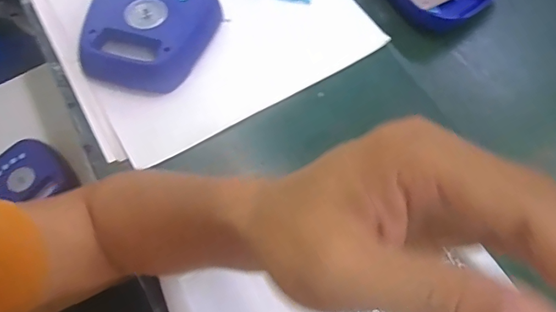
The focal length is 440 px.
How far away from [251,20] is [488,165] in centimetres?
54.5

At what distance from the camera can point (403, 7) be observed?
24.84 inches

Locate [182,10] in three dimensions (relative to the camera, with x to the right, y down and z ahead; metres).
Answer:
(-0.126, -0.192, 0.565)

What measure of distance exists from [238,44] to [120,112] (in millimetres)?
200

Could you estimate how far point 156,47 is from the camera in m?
0.540

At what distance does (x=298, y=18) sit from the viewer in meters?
0.624

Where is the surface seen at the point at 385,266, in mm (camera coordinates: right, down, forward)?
(35, 35, 143)

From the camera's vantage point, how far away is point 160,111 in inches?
25.60

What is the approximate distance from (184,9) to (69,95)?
181 millimetres

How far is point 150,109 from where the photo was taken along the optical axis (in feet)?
2.139

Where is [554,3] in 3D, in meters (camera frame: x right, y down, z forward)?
(0.504, -0.281, 0.760)

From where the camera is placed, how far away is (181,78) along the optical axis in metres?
0.552

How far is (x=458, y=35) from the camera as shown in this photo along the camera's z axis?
651mm

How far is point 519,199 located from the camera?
0.126 m

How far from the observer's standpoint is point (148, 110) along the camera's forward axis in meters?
0.652
